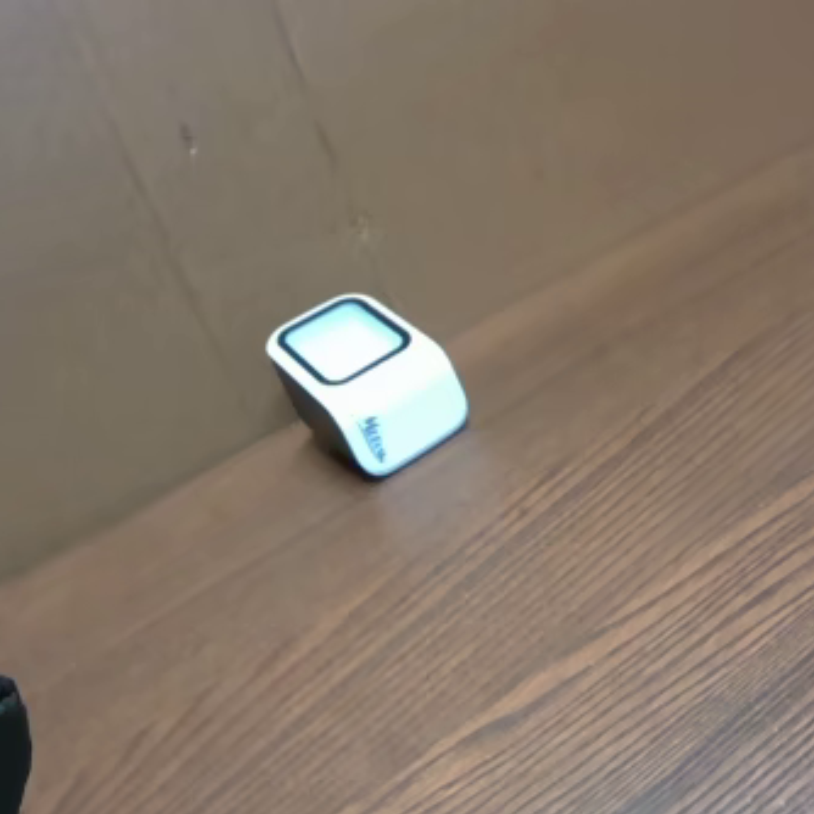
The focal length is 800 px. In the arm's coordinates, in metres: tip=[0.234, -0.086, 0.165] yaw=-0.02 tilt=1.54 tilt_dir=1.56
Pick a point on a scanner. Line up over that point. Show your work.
Scanner: at (366, 386)
Where the gripper would land: below the picture
Offset right in the picture ≈ -0.079 m
Offset up in the picture ≈ 0.399 m
Picture right, in the arm's axes = (cos(yaw), sin(yaw)) = (cos(-0.02), sin(-0.02)) = (1.000, -0.020)
Picture up, in the arm's axes = (-sin(yaw), cos(yaw)) = (0.020, 1.000)
Move = offset right × picture right + offset up × picture up = -0.079 × (1.000, -0.020) + 0.399 × (0.020, 1.000) = (-0.071, 0.401) m
Target = tip + move = (0.234, -0.086) + (-0.071, 0.401) = (0.163, 0.315) m
Length of the move = √((-0.071)² + 0.401²) = 0.407 m
Lined up before moving (within 0.02 m)? 0.407 ≥ 0.02, so no
